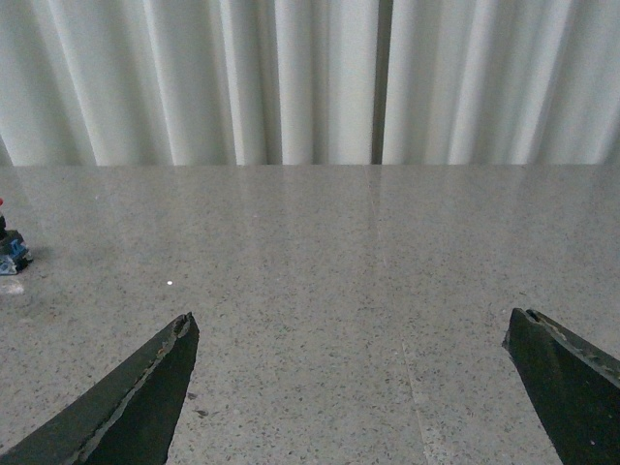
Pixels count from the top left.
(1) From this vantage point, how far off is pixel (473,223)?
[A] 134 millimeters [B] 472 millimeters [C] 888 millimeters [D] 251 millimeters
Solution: [B]
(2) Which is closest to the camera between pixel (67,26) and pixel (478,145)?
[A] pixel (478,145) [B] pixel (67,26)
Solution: [B]
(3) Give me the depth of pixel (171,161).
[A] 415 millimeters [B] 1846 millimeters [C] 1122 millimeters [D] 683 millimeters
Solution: [D]
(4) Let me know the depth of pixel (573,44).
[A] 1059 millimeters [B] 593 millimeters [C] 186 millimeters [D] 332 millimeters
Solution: [B]
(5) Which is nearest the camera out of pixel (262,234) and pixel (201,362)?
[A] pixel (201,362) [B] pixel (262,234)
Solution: [A]
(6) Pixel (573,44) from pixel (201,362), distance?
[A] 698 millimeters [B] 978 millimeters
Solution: [A]
